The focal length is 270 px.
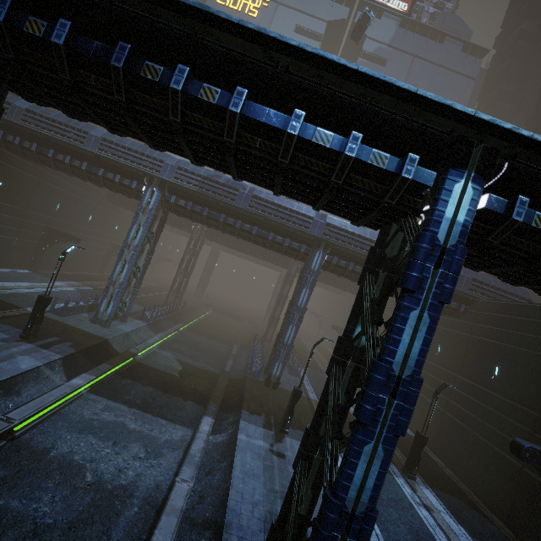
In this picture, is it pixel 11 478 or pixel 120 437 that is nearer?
pixel 11 478

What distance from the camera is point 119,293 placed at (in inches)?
801

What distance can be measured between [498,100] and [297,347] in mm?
56649

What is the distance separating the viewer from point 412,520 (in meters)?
11.7

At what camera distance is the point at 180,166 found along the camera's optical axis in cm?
2042

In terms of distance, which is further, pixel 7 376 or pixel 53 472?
pixel 7 376

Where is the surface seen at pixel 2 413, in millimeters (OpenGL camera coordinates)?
(-10410, -5558, -10492)

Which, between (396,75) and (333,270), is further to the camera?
(396,75)

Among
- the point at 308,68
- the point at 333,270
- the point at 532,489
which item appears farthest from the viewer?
the point at 333,270

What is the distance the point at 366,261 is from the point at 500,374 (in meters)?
16.1

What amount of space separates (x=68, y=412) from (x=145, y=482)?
16.5ft

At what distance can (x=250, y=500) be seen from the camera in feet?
31.5

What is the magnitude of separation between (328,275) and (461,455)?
22.5 metres

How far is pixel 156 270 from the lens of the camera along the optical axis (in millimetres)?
61906

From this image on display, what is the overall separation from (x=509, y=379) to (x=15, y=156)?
1579 inches

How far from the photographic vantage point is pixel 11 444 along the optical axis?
962 cm

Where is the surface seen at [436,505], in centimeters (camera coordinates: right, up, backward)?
(829, -1174, -1349)

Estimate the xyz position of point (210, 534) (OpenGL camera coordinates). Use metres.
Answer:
(-1.88, -8.23, -8.43)

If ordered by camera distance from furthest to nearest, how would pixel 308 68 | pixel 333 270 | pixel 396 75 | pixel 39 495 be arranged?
1. pixel 396 75
2. pixel 333 270
3. pixel 39 495
4. pixel 308 68

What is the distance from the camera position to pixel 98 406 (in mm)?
13250

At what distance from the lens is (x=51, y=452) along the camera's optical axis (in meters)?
9.86

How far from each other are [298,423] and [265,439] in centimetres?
382

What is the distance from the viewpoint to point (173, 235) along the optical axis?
63969 millimetres
